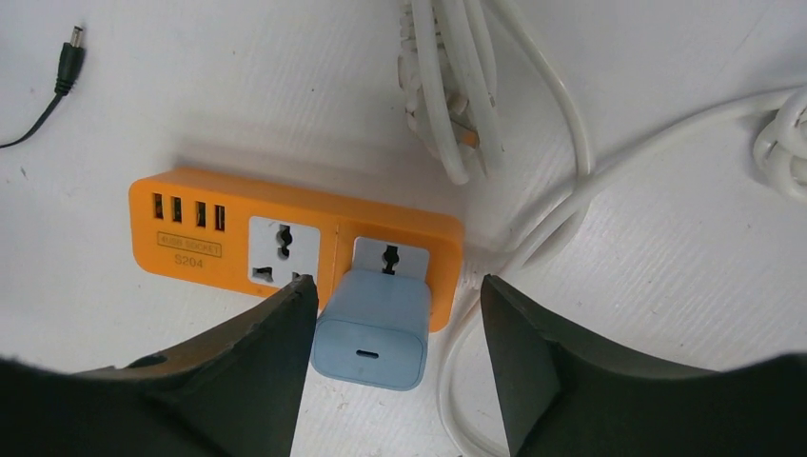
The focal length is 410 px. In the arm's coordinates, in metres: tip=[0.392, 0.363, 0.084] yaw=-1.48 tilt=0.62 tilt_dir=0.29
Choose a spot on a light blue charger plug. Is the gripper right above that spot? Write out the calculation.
Light blue charger plug: pixel (371, 337)
Spot straight below the gripper: (411, 253)
Gap right in the picture ≈ -0.009 m
Gap up in the picture ≈ -0.017 m
Picture right, in the arm's axes = (cos(yaw), sin(yaw)) = (cos(-1.48), sin(-1.48)) = (0.091, -0.996)
Picture up, in the arm's axes = (-sin(yaw), cos(yaw)) = (0.996, 0.091)
Move = gap right × picture right + gap up × picture up = -0.009 × (0.091, -0.996) + (-0.017) × (0.996, 0.091) = (-0.018, 0.007) m
Goal = tip + move = (0.392, 0.363) + (-0.018, 0.007) = (0.374, 0.370) m
Distance to move = √((-0.018)² + 0.007²) = 0.019 m
Lined up (within 0.02 m)? 0.019 < 0.02, so yes
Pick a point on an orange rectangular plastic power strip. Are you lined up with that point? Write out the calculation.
Orange rectangular plastic power strip: pixel (194, 205)
Spot straight below the gripper: (411, 253)
Gap right in the picture ≈ -0.100 m
Gap up in the picture ≈ 0.020 m
Picture right, in the arm's axes = (cos(yaw), sin(yaw)) = (cos(-1.48), sin(-1.48)) = (0.091, -0.996)
Picture up, in the arm's axes = (-sin(yaw), cos(yaw)) = (0.996, 0.091)
Move = gap right × picture right + gap up × picture up = -0.100 × (0.091, -0.996) + 0.020 × (0.996, 0.091) = (0.011, 0.101) m
Goal = tip + move = (0.392, 0.363) + (0.011, 0.101) = (0.403, 0.464) m
Distance to move = √(0.011² + 0.101²) = 0.102 m
Lined up (within 0.02 m)? 0.102 ≥ 0.02, so no
